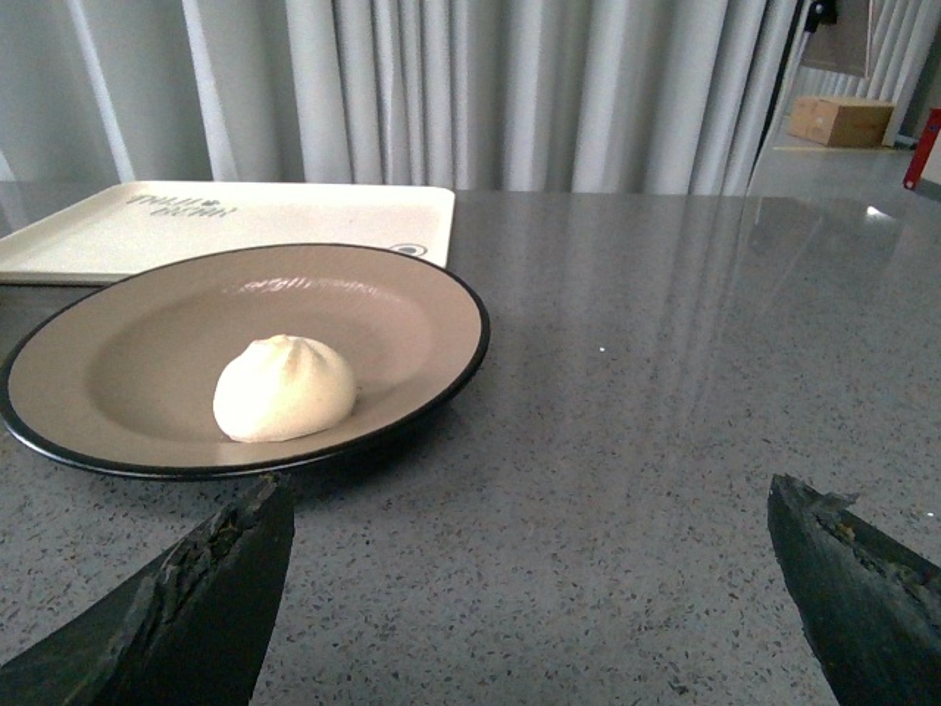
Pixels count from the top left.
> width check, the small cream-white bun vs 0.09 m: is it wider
No.
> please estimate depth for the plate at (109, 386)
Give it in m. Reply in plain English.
0.273 m or so.
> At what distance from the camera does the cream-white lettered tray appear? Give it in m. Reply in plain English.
0.578 m or so.
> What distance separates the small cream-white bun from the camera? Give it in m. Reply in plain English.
0.225 m.
